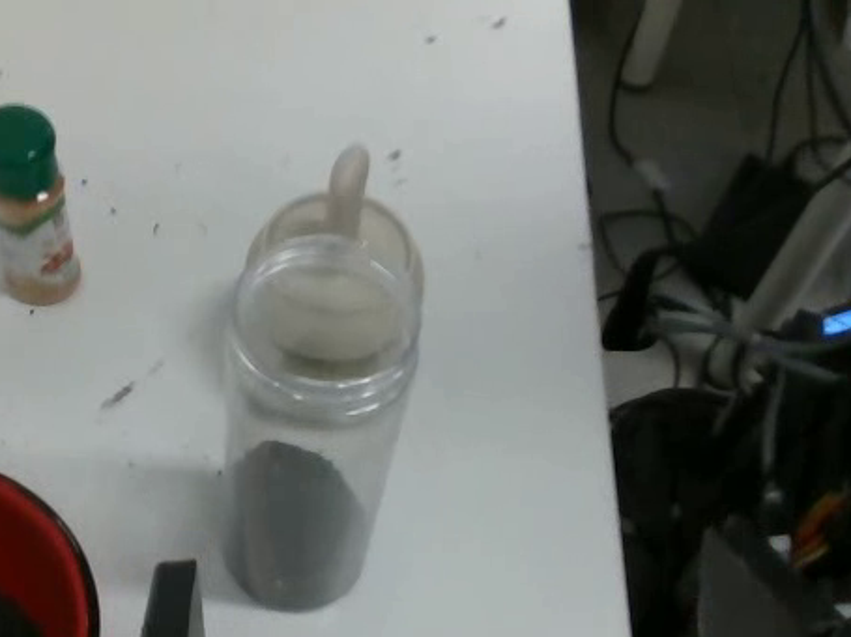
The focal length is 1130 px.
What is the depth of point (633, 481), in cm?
100.4
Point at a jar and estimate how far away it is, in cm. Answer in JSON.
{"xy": [324, 322], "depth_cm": 34.7}
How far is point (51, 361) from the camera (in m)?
0.557
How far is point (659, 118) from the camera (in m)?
1.426
